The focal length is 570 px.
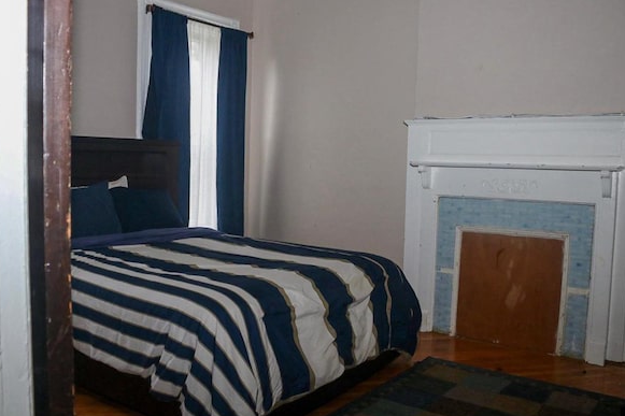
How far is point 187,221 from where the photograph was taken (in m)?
4.56

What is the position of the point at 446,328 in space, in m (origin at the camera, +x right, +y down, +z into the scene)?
(0.93, 0.84, 3.94)

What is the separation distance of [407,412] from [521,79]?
2241 mm

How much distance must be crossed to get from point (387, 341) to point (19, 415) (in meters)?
2.47

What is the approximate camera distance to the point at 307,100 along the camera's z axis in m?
4.71

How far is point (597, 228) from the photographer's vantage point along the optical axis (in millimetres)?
3397

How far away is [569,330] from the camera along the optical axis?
349 cm

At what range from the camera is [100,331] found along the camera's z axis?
94.8 inches

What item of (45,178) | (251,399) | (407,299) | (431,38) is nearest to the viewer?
(45,178)

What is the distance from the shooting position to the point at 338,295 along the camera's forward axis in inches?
104

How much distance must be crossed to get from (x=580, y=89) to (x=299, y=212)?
92.2 inches

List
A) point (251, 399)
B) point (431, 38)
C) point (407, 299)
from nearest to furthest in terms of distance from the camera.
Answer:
point (251, 399)
point (407, 299)
point (431, 38)

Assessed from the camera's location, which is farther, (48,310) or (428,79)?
(428,79)

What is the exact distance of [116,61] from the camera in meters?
4.13

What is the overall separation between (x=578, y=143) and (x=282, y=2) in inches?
107

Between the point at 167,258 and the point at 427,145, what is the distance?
2.00 metres

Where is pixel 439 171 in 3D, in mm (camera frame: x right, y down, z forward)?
(885, -255, 3962)

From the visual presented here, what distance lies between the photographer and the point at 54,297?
2.03ft

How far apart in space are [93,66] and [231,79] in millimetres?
1162

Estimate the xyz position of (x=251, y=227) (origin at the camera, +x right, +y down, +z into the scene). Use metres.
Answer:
(-0.55, 0.17, 5.14)

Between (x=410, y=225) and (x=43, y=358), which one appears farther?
(x=410, y=225)

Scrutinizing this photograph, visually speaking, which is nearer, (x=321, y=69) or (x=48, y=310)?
(x=48, y=310)

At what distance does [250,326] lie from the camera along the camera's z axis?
2.17 meters
